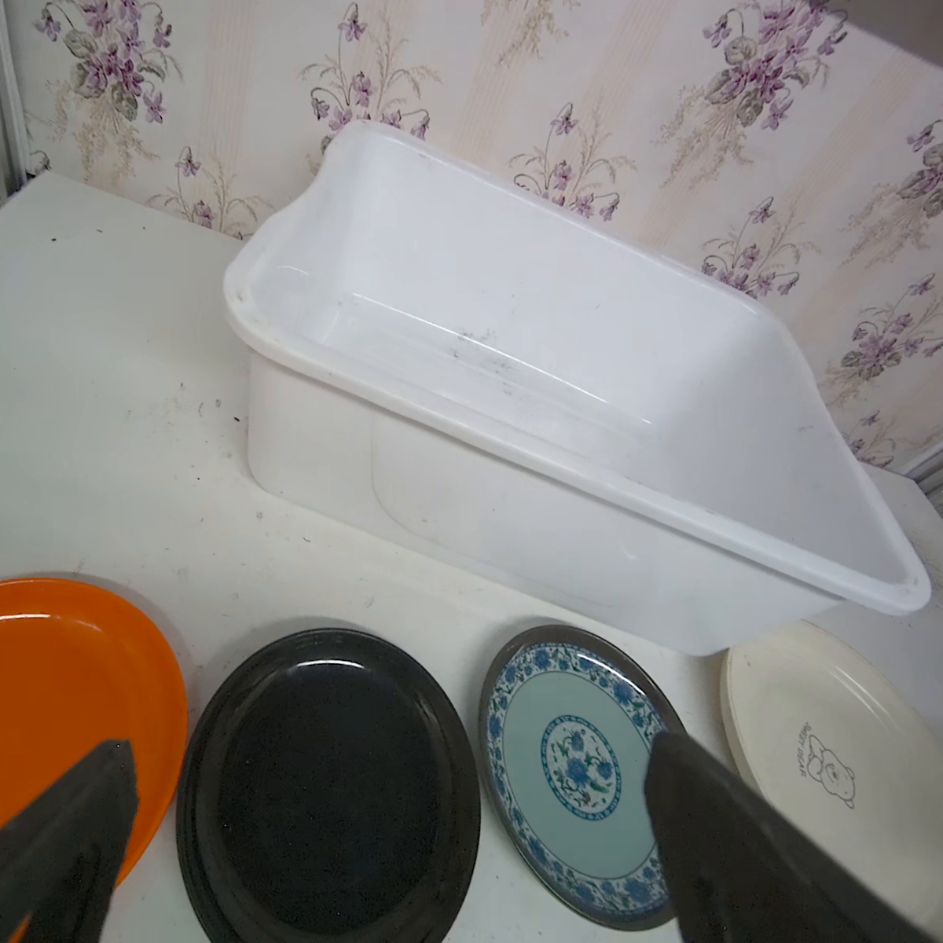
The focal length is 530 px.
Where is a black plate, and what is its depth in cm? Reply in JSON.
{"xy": [329, 783], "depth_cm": 26.6}
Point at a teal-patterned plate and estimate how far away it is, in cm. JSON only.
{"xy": [575, 712], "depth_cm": 34.0}
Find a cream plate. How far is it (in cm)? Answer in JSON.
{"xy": [838, 751], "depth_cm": 39.5}
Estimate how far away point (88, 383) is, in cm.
37.7
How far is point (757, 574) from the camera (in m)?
0.292
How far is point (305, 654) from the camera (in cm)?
29.4
